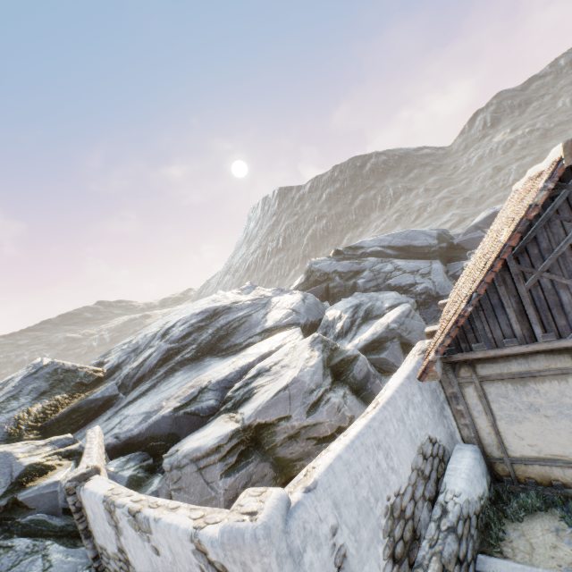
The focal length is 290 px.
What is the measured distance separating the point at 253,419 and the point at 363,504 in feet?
14.4

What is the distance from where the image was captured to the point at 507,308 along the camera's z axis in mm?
5090

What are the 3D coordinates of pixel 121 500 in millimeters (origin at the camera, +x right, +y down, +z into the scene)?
(-3073, 4011, 5359)

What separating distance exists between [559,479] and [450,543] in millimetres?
2745

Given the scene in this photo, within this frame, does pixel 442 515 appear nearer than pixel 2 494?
Yes

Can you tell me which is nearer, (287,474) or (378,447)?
(378,447)

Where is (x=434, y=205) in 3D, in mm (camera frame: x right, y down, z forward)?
(34503, -18754, 66312)

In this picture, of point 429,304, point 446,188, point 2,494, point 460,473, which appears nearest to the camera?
point 460,473

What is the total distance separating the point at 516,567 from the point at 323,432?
13.6 feet

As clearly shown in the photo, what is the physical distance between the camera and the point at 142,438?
1095 cm

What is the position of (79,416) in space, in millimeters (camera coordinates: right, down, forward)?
(-9942, 6291, 13742)

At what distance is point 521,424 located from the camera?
5.59 meters

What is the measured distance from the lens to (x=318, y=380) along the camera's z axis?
869 centimetres

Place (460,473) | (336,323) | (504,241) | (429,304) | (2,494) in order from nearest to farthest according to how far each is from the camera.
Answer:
(504,241) < (460,473) < (2,494) < (336,323) < (429,304)

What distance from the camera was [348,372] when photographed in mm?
9953

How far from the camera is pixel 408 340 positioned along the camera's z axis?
14.0 m

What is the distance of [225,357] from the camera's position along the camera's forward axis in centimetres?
1600

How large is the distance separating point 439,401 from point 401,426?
177 centimetres

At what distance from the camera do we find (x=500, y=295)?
512cm

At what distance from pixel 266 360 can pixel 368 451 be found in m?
7.52

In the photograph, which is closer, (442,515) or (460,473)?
(442,515)

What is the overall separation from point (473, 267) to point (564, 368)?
11.4 ft

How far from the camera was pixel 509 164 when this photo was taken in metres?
64.1
